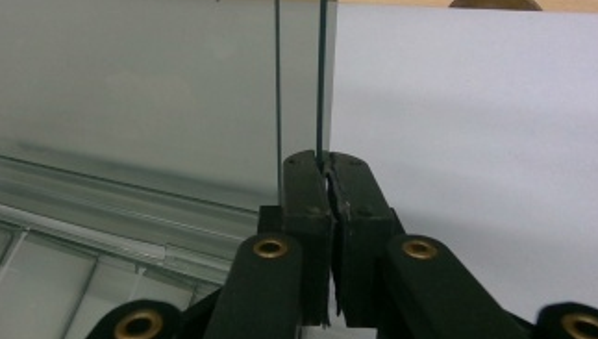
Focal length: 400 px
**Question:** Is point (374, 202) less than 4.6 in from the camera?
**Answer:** Yes.

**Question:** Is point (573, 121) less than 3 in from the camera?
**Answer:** No.

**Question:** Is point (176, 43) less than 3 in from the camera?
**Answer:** No.

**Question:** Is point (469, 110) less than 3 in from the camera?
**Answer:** No.

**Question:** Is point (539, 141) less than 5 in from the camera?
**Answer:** No.

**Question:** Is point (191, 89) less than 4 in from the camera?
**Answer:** No.

